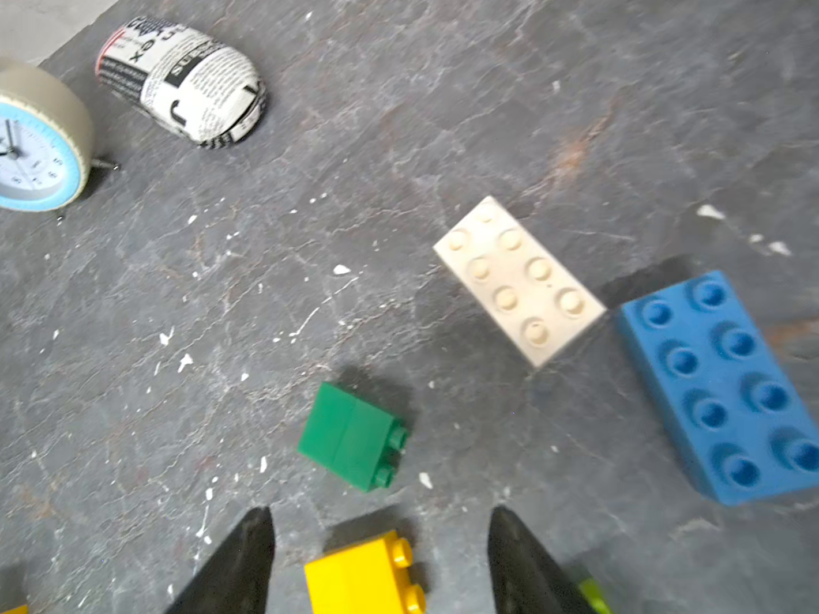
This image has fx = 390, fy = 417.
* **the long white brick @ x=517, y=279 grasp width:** 3.3 centimeters.
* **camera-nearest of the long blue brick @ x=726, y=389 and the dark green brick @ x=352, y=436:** The long blue brick.
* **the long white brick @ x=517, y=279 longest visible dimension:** 6.3 centimeters.
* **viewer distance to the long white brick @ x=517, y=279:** 15.3 centimeters.
